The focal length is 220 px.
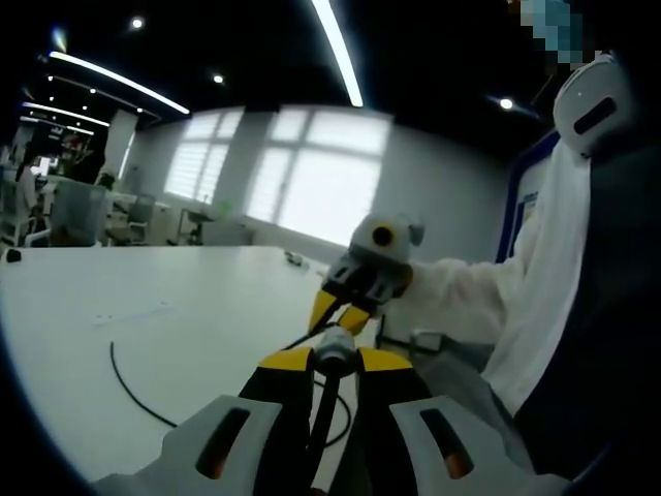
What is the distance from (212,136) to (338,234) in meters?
2.778

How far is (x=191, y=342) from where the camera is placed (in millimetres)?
411

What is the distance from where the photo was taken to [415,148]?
2.262m

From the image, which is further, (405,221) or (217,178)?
(217,178)

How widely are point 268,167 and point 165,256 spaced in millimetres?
2215

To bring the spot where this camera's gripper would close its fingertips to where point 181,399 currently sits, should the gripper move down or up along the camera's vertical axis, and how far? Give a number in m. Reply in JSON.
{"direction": "down", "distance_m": 0.206}

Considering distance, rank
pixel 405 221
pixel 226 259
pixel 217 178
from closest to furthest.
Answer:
pixel 405 221 → pixel 226 259 → pixel 217 178

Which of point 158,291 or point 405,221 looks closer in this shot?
point 405,221

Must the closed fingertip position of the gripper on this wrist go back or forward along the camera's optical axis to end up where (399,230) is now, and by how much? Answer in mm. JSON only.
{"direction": "forward", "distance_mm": 132}

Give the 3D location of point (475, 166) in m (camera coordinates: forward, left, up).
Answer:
(2.070, -1.699, 0.973)

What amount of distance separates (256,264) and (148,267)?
2.346ft

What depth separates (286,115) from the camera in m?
2.665

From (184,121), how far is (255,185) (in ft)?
8.779

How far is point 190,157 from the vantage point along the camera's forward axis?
122.07 inches

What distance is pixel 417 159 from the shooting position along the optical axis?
226.3 centimetres

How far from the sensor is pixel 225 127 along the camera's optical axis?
2910mm

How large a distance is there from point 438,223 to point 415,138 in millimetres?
1051

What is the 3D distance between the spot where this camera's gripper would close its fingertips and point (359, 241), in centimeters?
16.6

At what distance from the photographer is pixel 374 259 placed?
0.266m

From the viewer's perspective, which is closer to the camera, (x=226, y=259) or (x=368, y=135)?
(x=226, y=259)

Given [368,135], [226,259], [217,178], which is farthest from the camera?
[217,178]

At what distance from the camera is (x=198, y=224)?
8.903 feet

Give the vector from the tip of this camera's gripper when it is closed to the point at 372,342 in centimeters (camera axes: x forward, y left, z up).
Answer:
(62.1, -14.0, -28.3)

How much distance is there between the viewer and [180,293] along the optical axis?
603mm

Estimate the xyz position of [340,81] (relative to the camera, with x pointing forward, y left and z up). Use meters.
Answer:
(2.172, -0.094, 2.115)

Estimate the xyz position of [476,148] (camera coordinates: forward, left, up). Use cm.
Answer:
(205.0, -176.2, 123.0)

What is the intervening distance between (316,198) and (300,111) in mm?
1354
